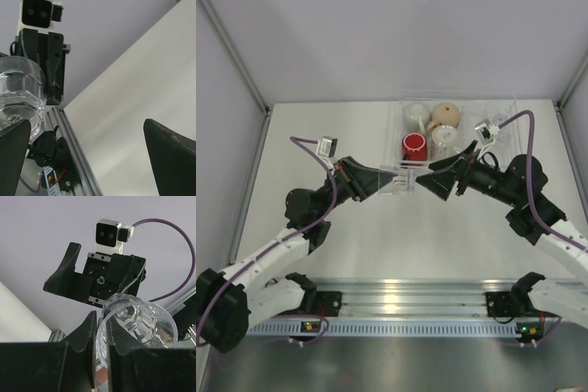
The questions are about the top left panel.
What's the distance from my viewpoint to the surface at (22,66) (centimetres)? 17.6
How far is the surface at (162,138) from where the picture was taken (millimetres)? 115
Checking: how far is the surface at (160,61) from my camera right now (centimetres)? 64.2
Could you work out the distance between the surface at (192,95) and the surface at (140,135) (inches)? 6.6
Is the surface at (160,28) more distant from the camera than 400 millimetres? Yes
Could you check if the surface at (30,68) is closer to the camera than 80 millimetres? No
